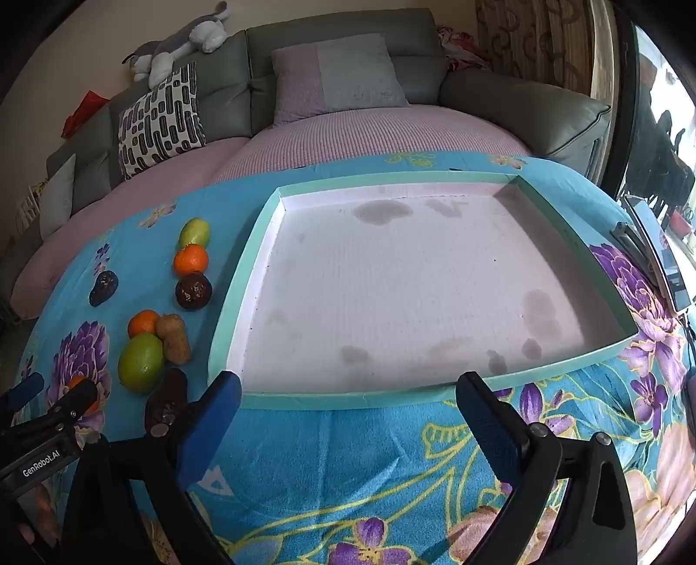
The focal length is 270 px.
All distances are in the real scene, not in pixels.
**How distant is the spot at pixel (350, 402) from the spot at pixel (429, 255)?**
13.9 centimeters

**Compute the depth of the spot at pixel (453, 116) in camera coordinates.**
51.6 centimeters

**How far into the scene is the spot at pixel (533, 170), counting from the camera?**
32.0 centimeters

**I'm wondering how far the spot at pixel (453, 116) is from the spot at pixel (444, 470).**
71.6 centimeters

**What is the distance between the camera and the spot at pixel (350, 402)?**
12.4 centimeters

**Camera distance of the spot at pixel (429, 255)?**
21.1 centimeters

**How far away does the spot at pixel (151, 117) sit from the point where this was shot?**
57.7 centimeters

**Give me the depth of the spot at pixel (444, 470).**
11.1 centimeters

